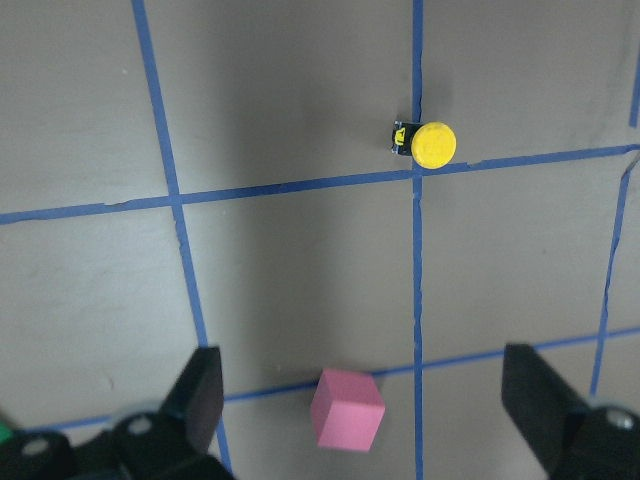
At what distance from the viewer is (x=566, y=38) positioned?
0.451 meters

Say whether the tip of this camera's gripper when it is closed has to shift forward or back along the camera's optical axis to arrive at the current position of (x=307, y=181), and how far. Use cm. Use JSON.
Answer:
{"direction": "forward", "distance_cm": 29.4}

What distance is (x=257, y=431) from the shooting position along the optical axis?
54.2 centimetres

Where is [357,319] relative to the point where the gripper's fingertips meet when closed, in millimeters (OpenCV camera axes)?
(22, 51, 356)

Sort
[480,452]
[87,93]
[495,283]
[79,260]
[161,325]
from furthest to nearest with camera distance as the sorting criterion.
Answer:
1. [480,452]
2. [495,283]
3. [161,325]
4. [79,260]
5. [87,93]

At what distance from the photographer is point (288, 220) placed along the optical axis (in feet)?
1.518

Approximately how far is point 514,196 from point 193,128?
333 millimetres

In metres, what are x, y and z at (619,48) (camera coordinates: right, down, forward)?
(0.291, -0.189, 0.464)

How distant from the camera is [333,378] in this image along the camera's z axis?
1.694 feet

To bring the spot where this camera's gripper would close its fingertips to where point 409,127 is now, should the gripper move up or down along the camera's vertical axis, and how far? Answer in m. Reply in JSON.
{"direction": "up", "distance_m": 0.139}

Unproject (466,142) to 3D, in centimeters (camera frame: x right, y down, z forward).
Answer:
(13.9, -9.6, 46.8)

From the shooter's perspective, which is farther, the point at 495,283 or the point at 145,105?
the point at 495,283

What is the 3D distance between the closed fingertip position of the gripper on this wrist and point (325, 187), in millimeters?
312

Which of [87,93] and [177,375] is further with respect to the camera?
[177,375]

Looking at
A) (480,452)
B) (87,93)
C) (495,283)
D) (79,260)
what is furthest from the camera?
(480,452)

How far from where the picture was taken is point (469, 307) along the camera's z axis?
536 millimetres

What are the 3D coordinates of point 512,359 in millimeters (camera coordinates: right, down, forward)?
(54, 36, 137)

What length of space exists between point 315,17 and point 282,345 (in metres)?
0.328

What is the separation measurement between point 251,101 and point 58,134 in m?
0.167

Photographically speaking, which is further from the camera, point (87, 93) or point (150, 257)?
point (150, 257)

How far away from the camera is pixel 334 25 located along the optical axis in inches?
16.13

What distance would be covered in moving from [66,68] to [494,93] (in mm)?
385

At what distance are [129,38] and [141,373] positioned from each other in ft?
1.072

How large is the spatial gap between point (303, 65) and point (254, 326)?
26.6cm

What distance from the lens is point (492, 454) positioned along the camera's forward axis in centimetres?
62.3

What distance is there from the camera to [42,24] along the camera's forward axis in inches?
14.60

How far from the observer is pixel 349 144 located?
44.8cm
